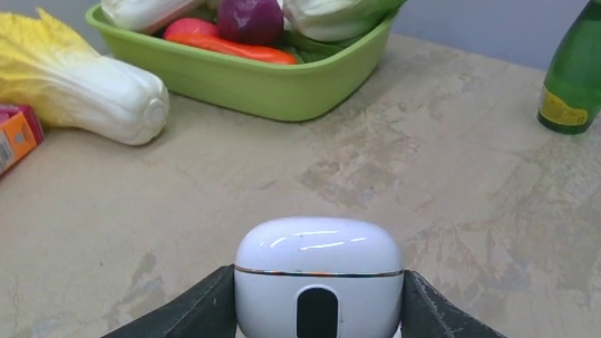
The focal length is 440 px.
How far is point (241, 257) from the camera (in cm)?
13.4
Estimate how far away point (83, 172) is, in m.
0.43
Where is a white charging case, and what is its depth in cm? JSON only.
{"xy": [317, 279], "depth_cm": 12.7}
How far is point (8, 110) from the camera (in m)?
0.43
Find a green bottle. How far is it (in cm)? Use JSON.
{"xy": [587, 64], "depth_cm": 43.7}
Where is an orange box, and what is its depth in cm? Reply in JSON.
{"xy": [9, 128], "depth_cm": 41.6}
